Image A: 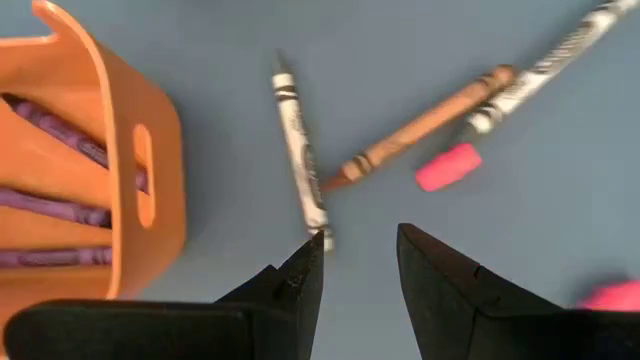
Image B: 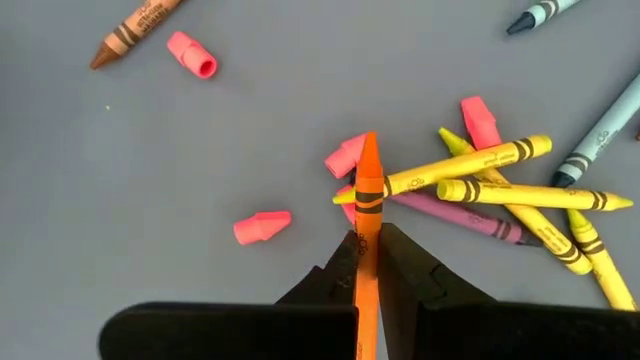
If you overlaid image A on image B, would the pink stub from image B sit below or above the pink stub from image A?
above
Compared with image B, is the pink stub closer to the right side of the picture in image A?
yes
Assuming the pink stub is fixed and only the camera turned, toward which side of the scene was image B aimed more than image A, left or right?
right
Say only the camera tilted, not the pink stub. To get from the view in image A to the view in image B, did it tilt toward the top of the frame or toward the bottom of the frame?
toward the bottom of the frame
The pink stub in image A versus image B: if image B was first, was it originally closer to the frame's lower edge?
no
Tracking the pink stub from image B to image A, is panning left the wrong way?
yes
